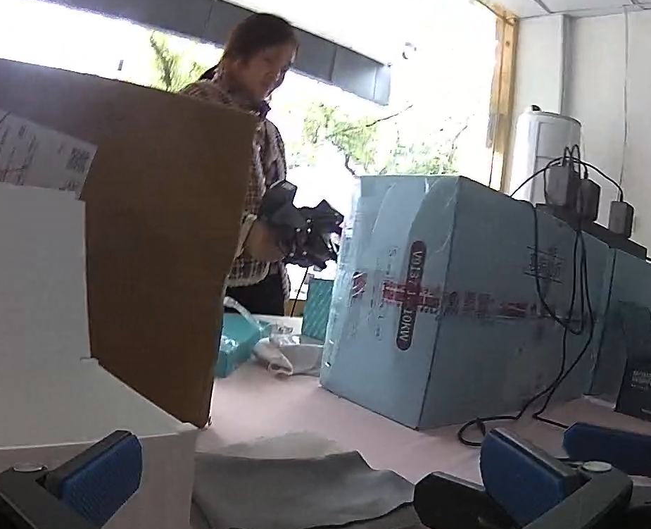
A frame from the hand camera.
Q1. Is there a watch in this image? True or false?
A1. False.

Q2. How much distance separates the camera from the cloth @ (300,496)? A rough figure will do. Not visible? Then just say "skip".
A2. About 0.3 metres.

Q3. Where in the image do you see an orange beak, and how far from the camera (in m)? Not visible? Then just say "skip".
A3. skip

Q4. What distance separates the spot at (267,372) from the camera? A rough figure will do.
A4. About 0.7 metres.

Q5. depth from camera for the spot at (611,30)
A rough figure will do.
A5. About 2.6 metres.

